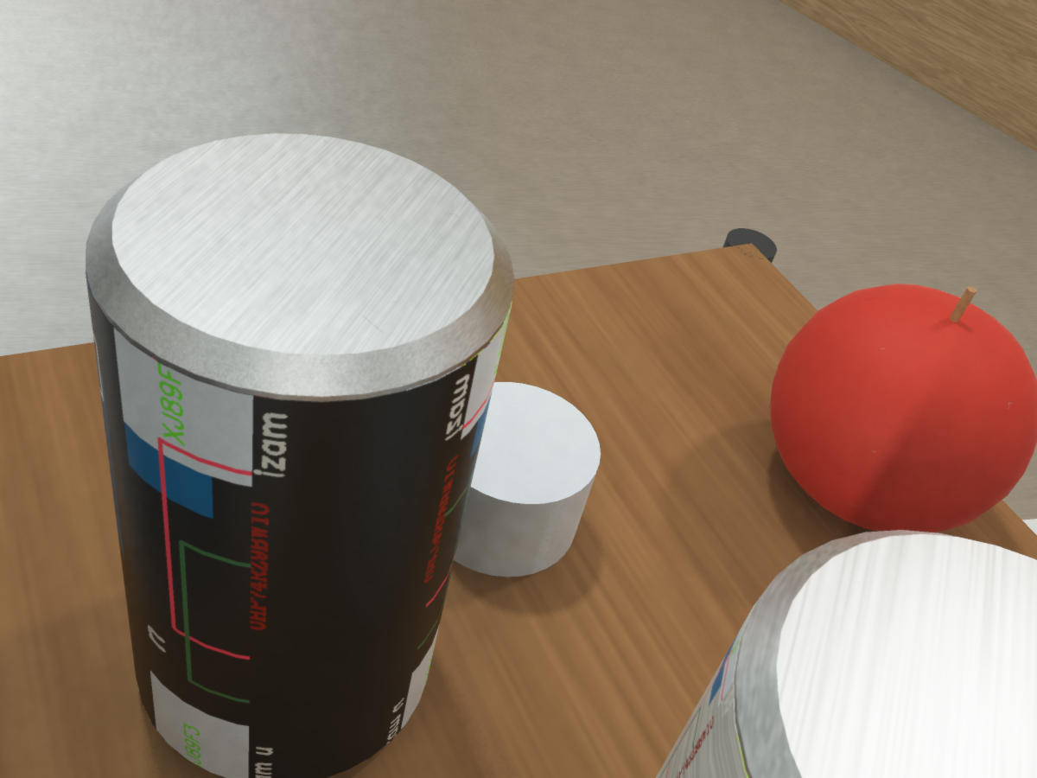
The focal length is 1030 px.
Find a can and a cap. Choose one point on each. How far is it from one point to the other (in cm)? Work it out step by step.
Can: pixel (290, 436), depth ≈ 14.5 cm
Cap: pixel (527, 482), depth ≈ 25.7 cm
Difference in the image plane ≈ 3.8 cm
Depth difference = 25.7 - 14.5 = 11.2 cm
Straight-line distance = √(difference in the image plane² + depth difference²) = √(3.8² + 11.2²) = 11.8 cm
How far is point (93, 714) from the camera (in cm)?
22.5
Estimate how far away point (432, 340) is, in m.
0.149
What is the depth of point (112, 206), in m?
0.159
